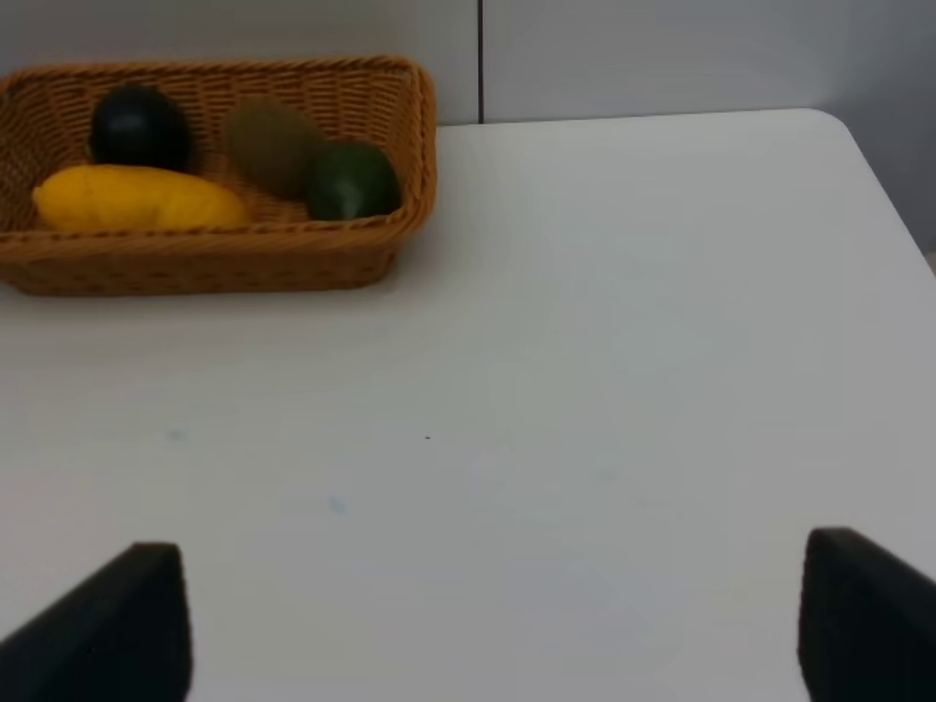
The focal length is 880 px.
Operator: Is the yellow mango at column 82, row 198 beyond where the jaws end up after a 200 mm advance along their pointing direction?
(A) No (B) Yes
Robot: B
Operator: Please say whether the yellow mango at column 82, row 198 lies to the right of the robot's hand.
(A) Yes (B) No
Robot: B
